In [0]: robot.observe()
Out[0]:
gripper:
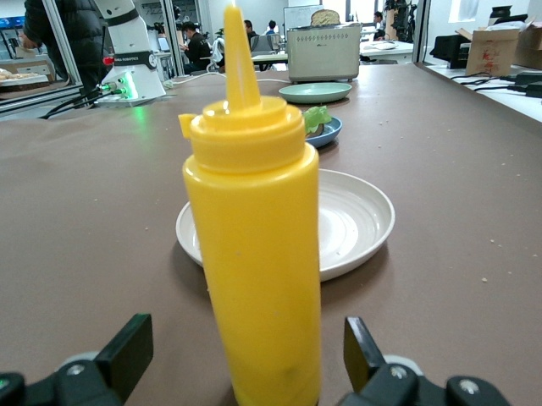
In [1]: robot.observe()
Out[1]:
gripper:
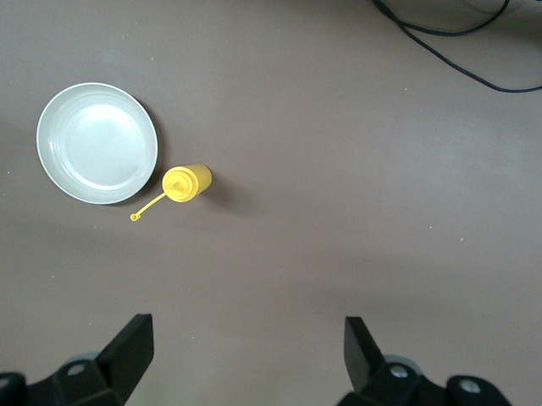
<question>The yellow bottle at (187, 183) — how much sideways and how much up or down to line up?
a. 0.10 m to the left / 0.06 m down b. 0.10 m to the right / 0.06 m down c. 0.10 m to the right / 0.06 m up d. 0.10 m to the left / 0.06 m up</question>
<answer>d</answer>
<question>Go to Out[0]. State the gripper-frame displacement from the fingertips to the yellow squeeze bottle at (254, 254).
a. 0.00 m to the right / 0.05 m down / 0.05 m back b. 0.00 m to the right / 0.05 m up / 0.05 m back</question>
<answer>b</answer>
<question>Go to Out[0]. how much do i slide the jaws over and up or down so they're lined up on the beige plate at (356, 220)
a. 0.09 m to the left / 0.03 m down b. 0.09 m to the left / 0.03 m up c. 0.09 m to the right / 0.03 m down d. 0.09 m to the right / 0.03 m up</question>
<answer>d</answer>
